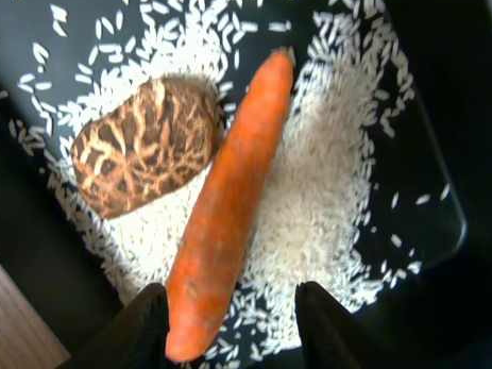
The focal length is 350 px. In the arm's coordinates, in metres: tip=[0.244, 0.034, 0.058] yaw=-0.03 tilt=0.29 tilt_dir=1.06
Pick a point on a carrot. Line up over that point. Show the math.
Carrot: at (210, 255)
Where the gripper would land: (215, 243)
Offset right in the picture ≈ -0.002 m
Offset up in the picture ≈ -0.005 m
Picture right, in the arm's axes = (cos(yaw), sin(yaw)) = (cos(-0.03), sin(-0.03)) = (1.000, -0.030)
Picture up, in the arm's axes = (-sin(yaw), cos(yaw)) = (0.030, 1.000)
Move = offset right · picture right + offset up · picture up = -0.002 · (1.000, -0.030) + (-0.005) · (0.030, 1.000) = (-0.002, -0.005) m
New position = tip + move = (0.244, 0.034) + (-0.002, -0.005) = (0.242, 0.029) m
Distance to move = √((-0.002)² + (-0.005)²) = 0.005 m
Lined up before moving (within 0.02 m)? 0.005 < 0.02, so yes
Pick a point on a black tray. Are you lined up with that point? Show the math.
Black tray: at (487, 241)
Where the gripper would land: (215, 243)
Offset right in the picture ≈ 0.133 m
Offset up in the picture ≈ -0.010 m
Picture right, in the arm's axes = (cos(yaw), sin(yaw)) = (cos(-0.03), sin(-0.03)) = (1.000, -0.030)
Picture up, in the arm's axes = (-sin(yaw), cos(yaw)) = (0.030, 1.000)
Move = offset right · picture right + offset up · picture up = 0.133 · (1.000, -0.030) + (-0.010) · (0.030, 1.000) = (0.133, -0.014) m
New position = tip + move = (0.244, 0.034) + (0.133, -0.014) = (0.377, 0.020) m
Distance to move = √(0.133² + (-0.014)²) = 0.134 m
Lined up (within 0.02 m)? 0.134 ≥ 0.02, so no
